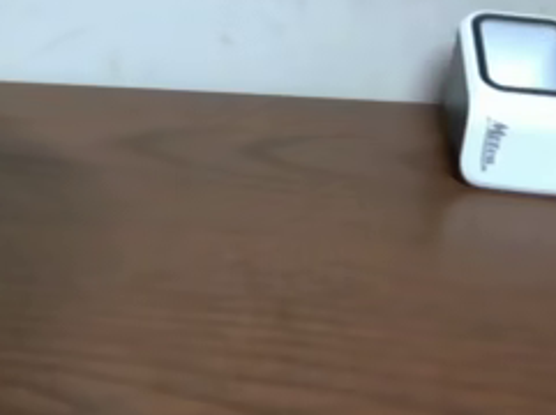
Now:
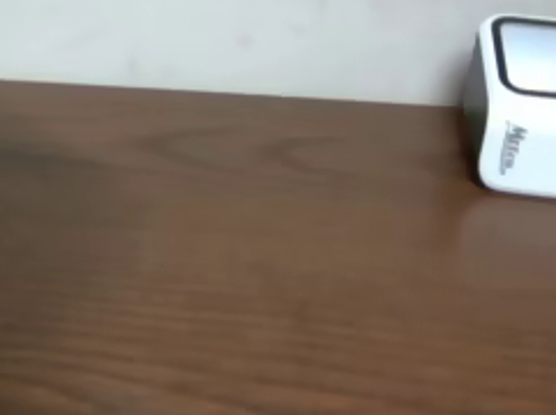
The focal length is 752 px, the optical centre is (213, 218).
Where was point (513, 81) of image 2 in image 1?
[493, 78]
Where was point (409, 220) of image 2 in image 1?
[391, 217]
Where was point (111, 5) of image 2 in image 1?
[93, 5]
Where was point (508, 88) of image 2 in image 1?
[489, 85]
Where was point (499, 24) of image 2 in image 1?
[479, 21]
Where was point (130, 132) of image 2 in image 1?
[112, 132]
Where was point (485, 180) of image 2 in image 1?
[467, 177]
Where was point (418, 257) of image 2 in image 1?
[400, 253]
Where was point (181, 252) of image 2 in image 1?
[163, 251]
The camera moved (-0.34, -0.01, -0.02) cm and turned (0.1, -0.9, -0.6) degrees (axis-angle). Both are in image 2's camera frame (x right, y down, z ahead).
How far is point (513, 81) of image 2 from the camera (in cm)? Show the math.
In image 1: (493, 78)
Lens distortion: small
Without the rotation = (493, 78) rotated by (-0.1, 0.9, 0.6) degrees = (508, 82)
Shift in x = 508 − 513 = -5 px, too small to triangulate
Depth by eye ≈ 49.2 cm
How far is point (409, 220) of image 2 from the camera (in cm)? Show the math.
In image 1: (391, 217)
Lens distortion: small
Without the rotation = (391, 217) rotated by (-0.1, 0.9, 0.6) degrees = (404, 220)
Shift in x = 404 − 409 = -5 px, too small to triangulate
Depth by eye ≈ 46.9 cm
